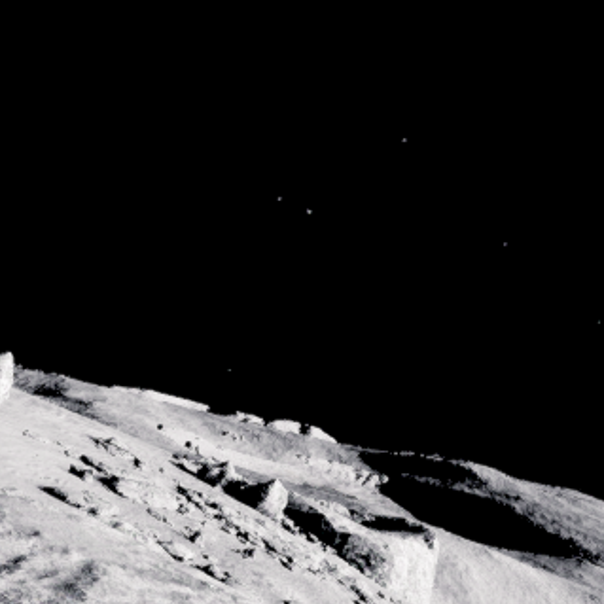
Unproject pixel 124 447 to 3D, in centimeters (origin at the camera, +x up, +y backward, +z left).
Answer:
(-783, -3093, 917)

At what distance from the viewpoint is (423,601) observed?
51.1 m

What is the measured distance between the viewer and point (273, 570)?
2046 centimetres

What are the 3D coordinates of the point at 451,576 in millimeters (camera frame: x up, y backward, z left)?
(-36252, -73383, -19584)

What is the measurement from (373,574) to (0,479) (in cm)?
3456

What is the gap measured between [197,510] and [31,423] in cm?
790

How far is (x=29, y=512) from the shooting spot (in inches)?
373

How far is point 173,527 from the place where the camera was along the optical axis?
1905 cm

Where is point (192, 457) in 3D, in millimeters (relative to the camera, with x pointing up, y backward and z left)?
(-20982, -77605, 14287)

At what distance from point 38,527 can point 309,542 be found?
3306 centimetres

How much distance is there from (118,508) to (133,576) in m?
9.45

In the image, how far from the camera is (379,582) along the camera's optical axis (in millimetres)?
42156

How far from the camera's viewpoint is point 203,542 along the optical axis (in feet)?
60.3

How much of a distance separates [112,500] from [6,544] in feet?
36.5

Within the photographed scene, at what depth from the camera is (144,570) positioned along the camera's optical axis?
859 centimetres

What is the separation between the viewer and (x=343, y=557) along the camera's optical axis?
43.2 m

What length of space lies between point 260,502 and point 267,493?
80cm

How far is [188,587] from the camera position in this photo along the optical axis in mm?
8518
